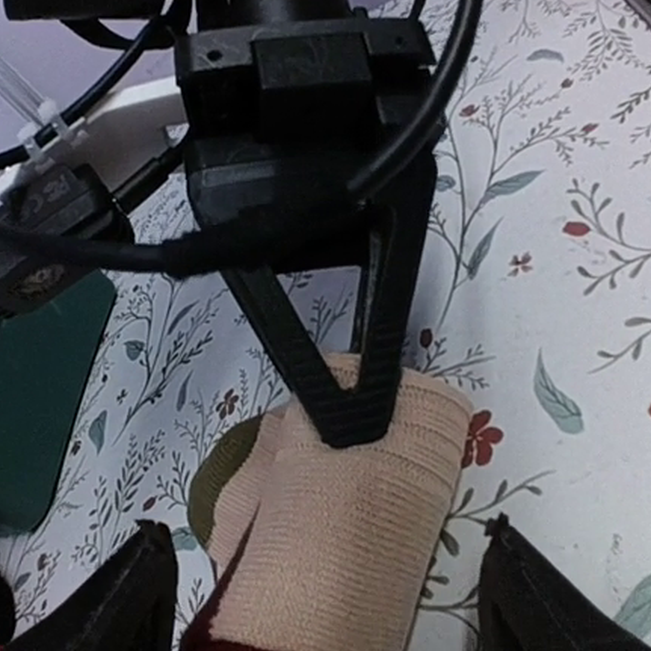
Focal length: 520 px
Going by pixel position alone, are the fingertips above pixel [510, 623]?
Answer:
Yes.
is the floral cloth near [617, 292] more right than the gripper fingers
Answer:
yes
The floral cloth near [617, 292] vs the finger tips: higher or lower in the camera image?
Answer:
The floral cloth near [617, 292] is higher in the camera image.
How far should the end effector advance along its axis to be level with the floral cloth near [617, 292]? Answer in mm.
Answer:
About 74 mm along the axis.
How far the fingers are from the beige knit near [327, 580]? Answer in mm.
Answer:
approx 19 mm
